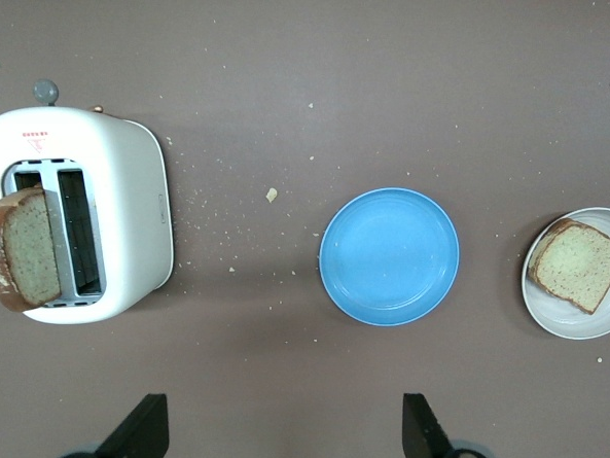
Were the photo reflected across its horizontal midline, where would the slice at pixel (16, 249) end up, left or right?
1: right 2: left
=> 2
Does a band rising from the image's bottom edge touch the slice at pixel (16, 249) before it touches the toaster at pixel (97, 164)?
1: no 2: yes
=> 2
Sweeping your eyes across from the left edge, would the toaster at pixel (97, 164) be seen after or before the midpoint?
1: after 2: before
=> 2
